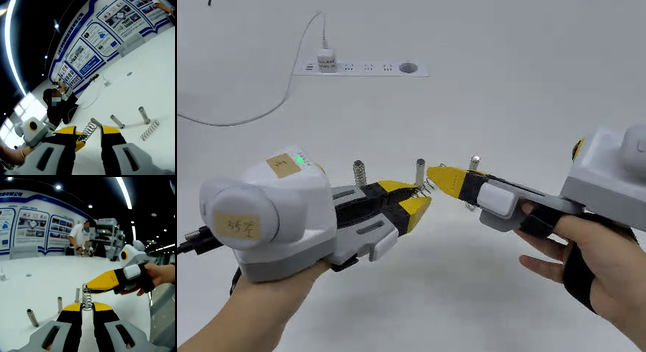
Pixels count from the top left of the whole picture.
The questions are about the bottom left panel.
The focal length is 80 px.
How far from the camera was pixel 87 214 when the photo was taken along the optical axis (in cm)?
299.6

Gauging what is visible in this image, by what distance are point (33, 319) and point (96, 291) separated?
6.40 inches

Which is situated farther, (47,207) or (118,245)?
(118,245)

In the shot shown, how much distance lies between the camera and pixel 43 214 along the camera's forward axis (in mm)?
1584

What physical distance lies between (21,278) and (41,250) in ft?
6.405

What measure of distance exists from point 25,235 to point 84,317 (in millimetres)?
2165

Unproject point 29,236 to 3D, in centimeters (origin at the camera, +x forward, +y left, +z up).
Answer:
(149.7, 150.1, 73.1)

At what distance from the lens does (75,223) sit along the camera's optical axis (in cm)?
265.7

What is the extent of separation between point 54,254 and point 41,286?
2262 mm

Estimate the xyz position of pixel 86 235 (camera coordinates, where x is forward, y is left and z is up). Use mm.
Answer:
(1568, 17, 618)

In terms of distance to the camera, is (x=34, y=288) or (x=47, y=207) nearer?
(x=34, y=288)

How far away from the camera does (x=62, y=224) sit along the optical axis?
2216mm

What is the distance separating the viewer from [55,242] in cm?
223.7

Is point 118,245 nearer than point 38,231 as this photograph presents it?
No

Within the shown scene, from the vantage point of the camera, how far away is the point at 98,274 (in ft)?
1.925

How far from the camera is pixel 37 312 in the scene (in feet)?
0.508

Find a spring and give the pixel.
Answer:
(86, 296)
